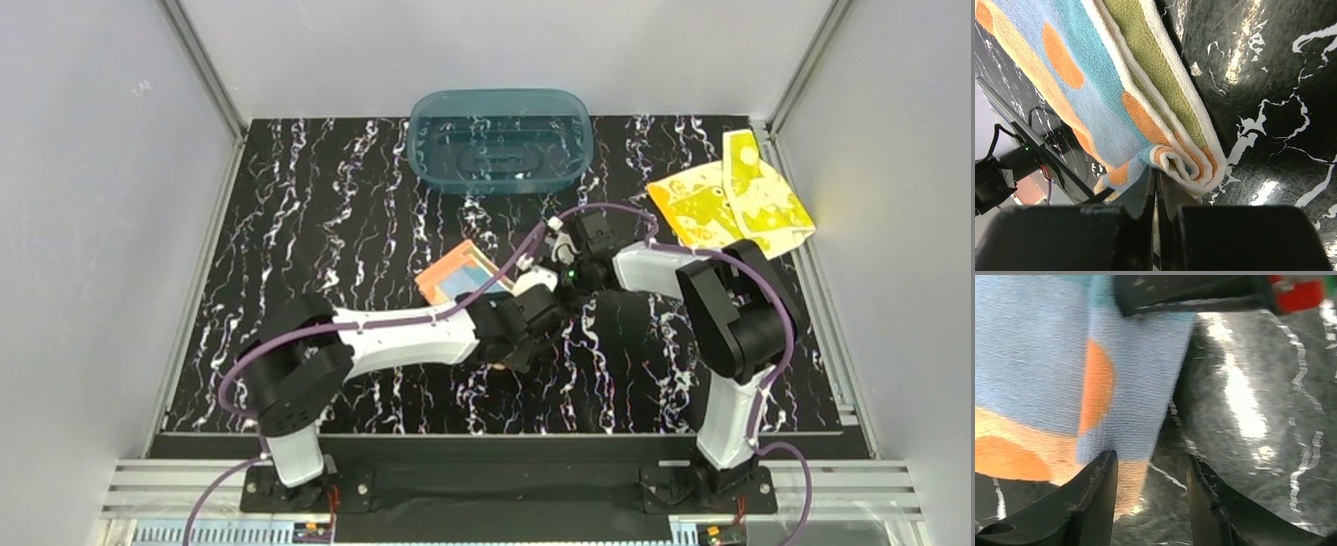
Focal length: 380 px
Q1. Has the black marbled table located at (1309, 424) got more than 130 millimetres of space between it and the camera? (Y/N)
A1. Y.

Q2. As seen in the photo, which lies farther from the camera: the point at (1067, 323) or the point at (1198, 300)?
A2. The point at (1067, 323).

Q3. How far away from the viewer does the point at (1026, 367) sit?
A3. About 149 millimetres.

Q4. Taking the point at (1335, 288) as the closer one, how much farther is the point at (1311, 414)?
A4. About 107 millimetres.

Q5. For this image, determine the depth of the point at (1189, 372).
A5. About 166 millimetres.

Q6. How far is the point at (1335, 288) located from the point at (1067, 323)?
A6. About 105 millimetres.

